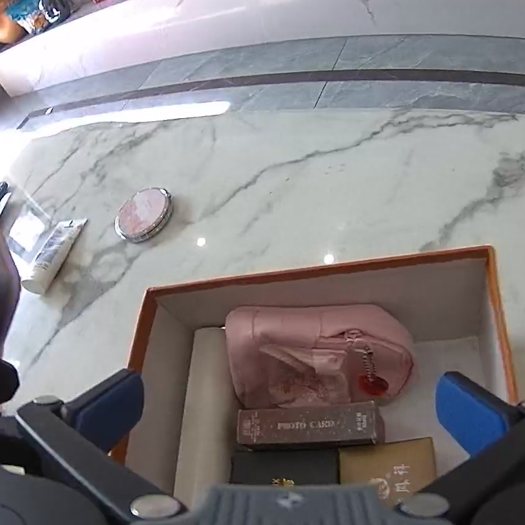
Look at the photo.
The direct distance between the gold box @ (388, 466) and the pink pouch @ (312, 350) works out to 8.7 cm.
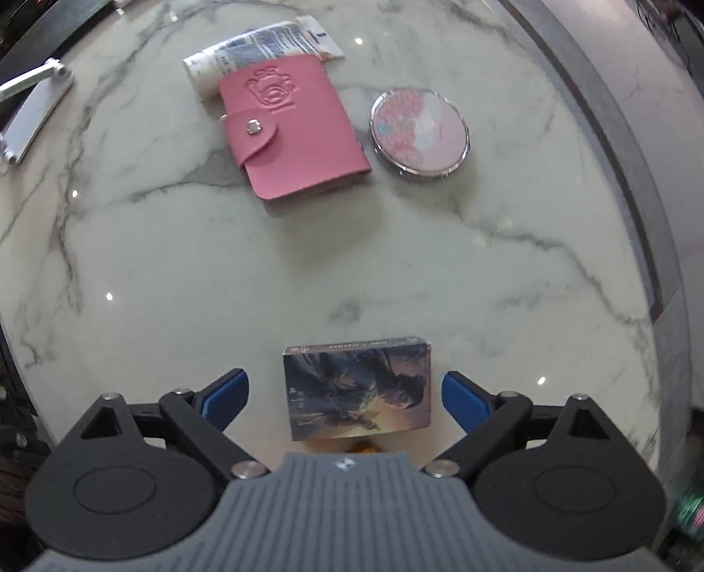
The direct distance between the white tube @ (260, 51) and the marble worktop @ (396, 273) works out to 19.4 cm.
